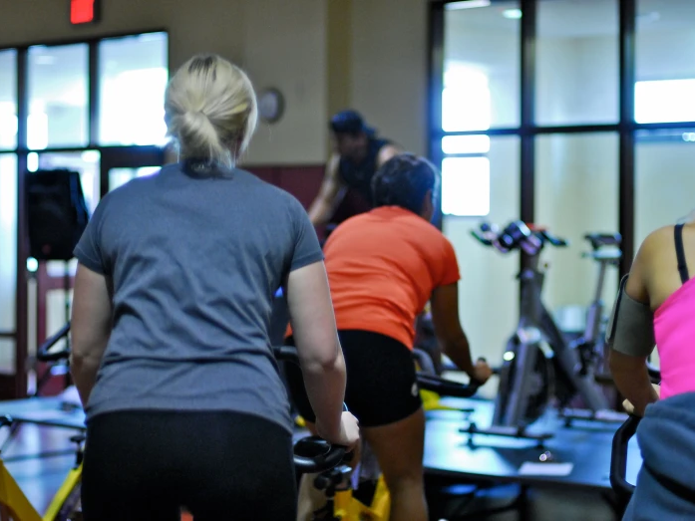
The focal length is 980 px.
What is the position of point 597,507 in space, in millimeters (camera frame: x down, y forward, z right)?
(1084, 4299, 1097)

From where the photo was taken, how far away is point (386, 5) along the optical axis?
21.8ft

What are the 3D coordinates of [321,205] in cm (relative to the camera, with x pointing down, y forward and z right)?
(-32, 573, -15)

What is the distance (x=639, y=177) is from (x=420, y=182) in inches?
178

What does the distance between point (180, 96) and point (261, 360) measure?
1.46 feet

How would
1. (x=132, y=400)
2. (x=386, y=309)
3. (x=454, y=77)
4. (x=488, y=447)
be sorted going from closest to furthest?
1. (x=132, y=400)
2. (x=386, y=309)
3. (x=488, y=447)
4. (x=454, y=77)

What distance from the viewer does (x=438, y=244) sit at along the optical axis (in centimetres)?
284

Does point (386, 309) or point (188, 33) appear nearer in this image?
point (386, 309)

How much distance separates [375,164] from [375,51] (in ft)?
5.11

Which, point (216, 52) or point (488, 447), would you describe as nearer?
point (488, 447)

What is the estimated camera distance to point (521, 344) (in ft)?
16.2

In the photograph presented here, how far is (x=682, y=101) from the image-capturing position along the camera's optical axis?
6358 millimetres

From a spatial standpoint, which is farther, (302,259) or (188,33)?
(188,33)

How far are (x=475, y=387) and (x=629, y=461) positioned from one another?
6.45ft

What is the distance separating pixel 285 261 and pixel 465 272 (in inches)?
235

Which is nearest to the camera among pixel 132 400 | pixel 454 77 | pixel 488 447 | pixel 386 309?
pixel 132 400

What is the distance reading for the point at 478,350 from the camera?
23.9 ft

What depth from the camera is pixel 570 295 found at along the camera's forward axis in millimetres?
7837

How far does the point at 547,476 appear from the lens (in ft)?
13.3

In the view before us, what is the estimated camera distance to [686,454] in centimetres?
139

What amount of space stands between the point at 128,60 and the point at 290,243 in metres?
6.17

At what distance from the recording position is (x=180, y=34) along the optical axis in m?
7.05

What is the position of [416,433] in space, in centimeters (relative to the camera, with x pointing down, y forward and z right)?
(48, 273, 19)
